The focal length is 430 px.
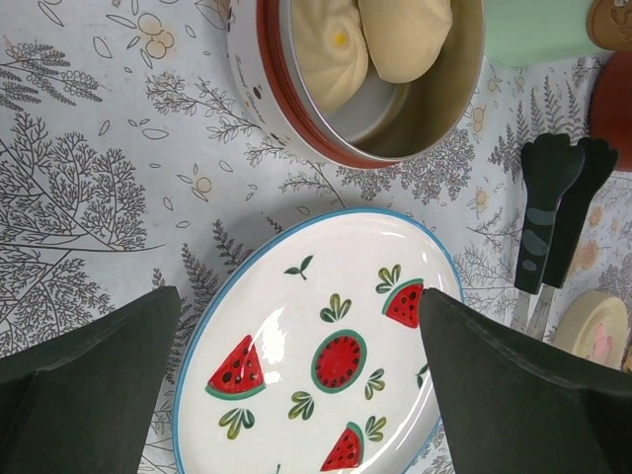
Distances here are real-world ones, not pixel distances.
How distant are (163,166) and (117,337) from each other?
0.111m

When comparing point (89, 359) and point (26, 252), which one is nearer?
point (89, 359)

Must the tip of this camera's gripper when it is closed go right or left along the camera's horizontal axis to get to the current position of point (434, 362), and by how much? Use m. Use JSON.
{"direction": "right", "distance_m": 0.043}

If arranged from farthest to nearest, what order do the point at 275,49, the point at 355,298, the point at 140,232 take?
the point at 355,298, the point at 140,232, the point at 275,49

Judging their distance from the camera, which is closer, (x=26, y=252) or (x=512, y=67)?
(x=26, y=252)

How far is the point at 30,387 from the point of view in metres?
0.068

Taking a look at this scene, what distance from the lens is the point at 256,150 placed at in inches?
8.48

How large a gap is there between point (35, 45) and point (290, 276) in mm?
151

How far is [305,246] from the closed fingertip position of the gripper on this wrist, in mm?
82

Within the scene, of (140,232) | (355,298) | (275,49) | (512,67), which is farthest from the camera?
(512,67)

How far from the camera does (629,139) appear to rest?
0.353 metres

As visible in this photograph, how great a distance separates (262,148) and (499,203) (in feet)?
0.677

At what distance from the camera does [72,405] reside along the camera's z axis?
8.0 centimetres

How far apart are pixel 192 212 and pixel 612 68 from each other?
0.372 m

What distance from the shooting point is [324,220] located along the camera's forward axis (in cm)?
22.2

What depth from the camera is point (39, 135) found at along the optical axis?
0.539 feet

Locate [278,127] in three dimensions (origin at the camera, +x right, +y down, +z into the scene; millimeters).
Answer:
(-17, -49, 190)

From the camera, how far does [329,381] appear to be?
26.1 cm

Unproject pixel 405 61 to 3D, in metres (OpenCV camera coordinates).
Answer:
(0.041, -0.080, 0.195)

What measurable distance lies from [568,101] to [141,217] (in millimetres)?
351

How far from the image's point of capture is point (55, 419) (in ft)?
0.245

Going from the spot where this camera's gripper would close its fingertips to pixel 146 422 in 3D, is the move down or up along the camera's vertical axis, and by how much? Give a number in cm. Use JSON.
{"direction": "down", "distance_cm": 3.2}

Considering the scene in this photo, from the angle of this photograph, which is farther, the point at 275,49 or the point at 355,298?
the point at 355,298

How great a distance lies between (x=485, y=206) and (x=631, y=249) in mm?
278

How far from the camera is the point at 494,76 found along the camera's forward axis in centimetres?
30.2

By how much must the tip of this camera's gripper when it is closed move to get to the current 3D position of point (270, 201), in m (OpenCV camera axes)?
(-0.018, -0.039, 0.076)

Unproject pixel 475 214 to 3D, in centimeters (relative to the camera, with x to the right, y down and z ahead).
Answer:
(11.9, -1.6, 32.0)
